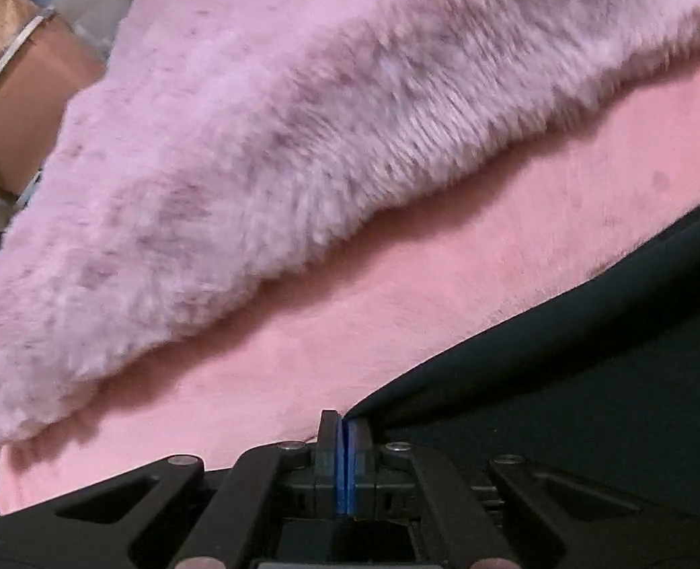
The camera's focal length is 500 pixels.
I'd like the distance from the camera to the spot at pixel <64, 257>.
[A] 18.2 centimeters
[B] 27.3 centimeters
B
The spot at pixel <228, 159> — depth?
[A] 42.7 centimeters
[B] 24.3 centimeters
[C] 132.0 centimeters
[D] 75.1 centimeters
B
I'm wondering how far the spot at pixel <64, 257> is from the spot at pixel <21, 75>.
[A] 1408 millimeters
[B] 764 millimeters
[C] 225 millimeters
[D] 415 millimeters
A
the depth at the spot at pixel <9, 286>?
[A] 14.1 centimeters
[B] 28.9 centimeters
B
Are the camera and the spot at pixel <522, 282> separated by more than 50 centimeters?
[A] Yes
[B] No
B
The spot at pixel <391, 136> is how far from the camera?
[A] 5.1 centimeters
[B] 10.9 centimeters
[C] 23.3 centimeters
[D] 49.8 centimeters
C
